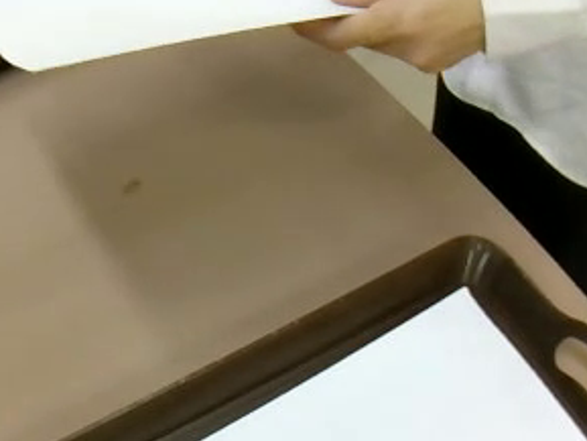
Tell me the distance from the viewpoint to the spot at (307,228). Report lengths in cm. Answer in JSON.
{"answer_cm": 55.9}
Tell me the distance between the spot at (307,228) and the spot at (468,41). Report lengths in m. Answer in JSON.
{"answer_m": 0.194}
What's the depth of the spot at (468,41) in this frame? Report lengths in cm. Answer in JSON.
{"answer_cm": 44.3}
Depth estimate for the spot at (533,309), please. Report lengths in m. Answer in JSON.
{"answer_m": 0.486}
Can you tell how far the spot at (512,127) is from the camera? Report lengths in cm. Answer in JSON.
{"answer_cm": 75.5}
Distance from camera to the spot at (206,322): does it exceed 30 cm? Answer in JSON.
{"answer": true}
